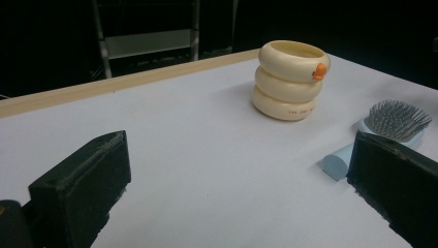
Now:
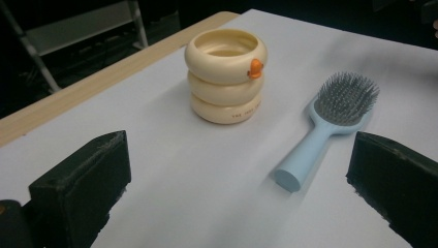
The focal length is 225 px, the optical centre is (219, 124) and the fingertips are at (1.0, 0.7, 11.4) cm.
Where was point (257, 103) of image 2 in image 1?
[311, 108]
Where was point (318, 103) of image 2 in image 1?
[368, 119]
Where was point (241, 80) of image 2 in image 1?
[304, 79]
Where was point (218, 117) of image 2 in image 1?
[276, 110]
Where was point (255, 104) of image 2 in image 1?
[309, 108]
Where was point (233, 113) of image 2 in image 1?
[290, 109]
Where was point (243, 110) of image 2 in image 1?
[299, 108]
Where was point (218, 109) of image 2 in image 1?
[277, 103]
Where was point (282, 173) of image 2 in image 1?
[333, 158]
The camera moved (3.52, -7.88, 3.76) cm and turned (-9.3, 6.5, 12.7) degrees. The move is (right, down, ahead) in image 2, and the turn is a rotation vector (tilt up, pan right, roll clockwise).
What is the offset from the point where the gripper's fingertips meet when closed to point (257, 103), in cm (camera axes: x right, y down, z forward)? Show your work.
In image 1: (311, 108)
Lens distortion: small
Without the rotation = (311, 108) rotated by (9.3, -6.5, -12.7) degrees = (275, 55)
Shift in y = 55 - 103 = -48 px
Pixels from centre = 55 - 124 = -69 px
Depth = (focal length * move down - pixels from centre * move ahead) / shift = (225 * (-7.88) - (-69) * 3.76) / (-48) = (-1773 - (-259.44)) / (-48) = -1513.56 / (-48) = 31.5 cm
Right of the camera ~ 5.4 cm
Down from the camera ~ -2.8 cm
Offset = (right, down, depth) - fingertips = (5.4, -2.8, 31.5) - (1.0, 0.7, 11.4) = (4.4, -3.5, 20.1) cm
Between the fingers? no
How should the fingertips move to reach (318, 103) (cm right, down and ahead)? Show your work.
In image 1: (368, 119)
Lens distortion: small
Without the rotation = (368, 119) rotated by (9.3, -6.5, -12.7) degrees = (329, 55)
Shift in y = 55 - 103 = -48 px
Pixels from centre = 55 - 124 = -69 px
Depth = (focal length * move down - pixels from centre * move ahead) / shift = (225 * (-7.88) - (-69) * 3.76) / (-48) = (-1773 - (-259.44)) / (-48) = -1513.56 / (-48) = 31.5 cm
Right of the camera ~ 14.0 cm
Down from the camera ~ -2.8 cm
Offset = (right, down, depth) - fingertips = (14.0, -2.8, 31.5) - (1.0, 0.7, 11.4) = (13.0, -3.5, 20.1) cm
Between the fingers? no
